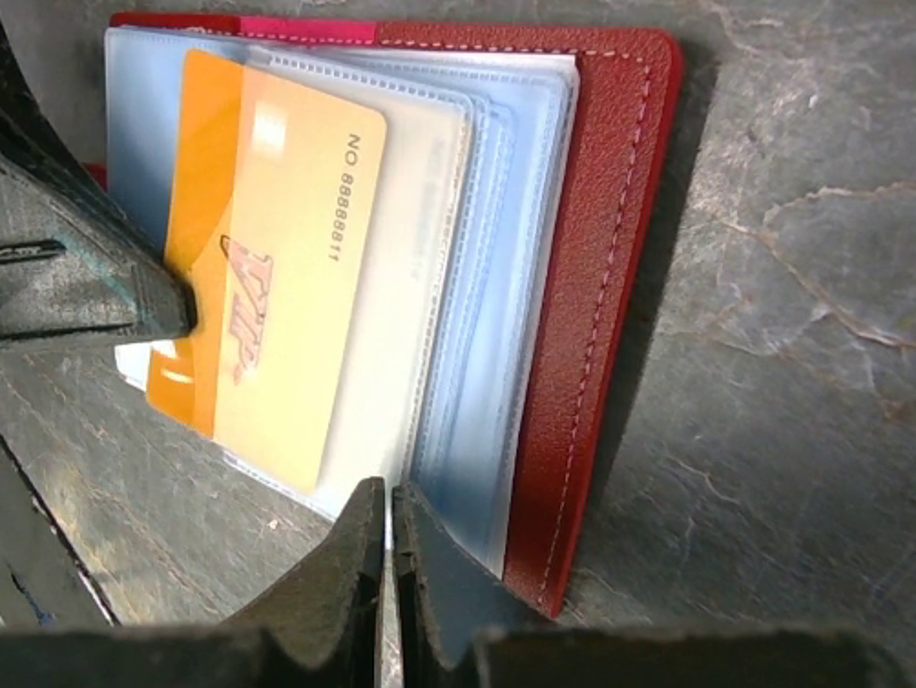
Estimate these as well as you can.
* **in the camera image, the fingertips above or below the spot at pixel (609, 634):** above
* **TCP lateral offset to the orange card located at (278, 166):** left: 2.1cm
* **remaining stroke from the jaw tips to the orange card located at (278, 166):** 4.6cm
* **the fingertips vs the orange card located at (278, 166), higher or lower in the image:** lower
